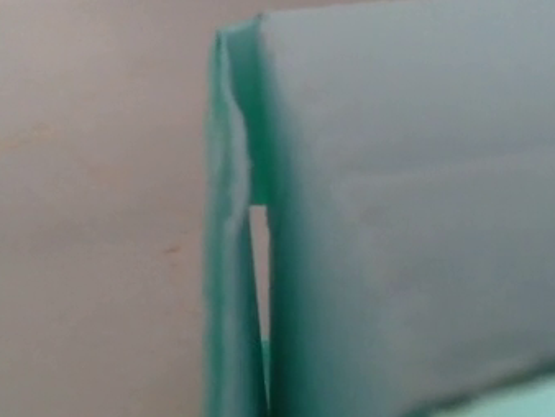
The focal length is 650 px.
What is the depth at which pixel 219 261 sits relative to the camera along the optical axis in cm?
12.3

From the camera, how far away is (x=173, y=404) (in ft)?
0.385

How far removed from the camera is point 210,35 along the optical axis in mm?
139

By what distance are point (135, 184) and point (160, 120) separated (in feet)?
0.047

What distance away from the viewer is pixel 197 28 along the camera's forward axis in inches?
5.47

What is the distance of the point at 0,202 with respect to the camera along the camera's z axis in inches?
4.94

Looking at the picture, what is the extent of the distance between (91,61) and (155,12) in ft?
0.057

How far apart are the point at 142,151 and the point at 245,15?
0.038 metres

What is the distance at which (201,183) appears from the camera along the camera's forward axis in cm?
13.0

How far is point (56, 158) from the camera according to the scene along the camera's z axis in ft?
0.423

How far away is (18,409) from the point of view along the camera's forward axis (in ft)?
0.378

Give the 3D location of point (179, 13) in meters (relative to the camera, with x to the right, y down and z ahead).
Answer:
(-0.021, -0.042, 0.140)

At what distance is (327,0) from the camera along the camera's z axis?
5.64 inches

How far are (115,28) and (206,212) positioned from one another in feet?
0.148

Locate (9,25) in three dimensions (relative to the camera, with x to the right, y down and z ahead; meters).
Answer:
(-0.056, -0.038, 0.136)

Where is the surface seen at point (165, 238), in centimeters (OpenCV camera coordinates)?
(-2.2, 0.6, 12.6)
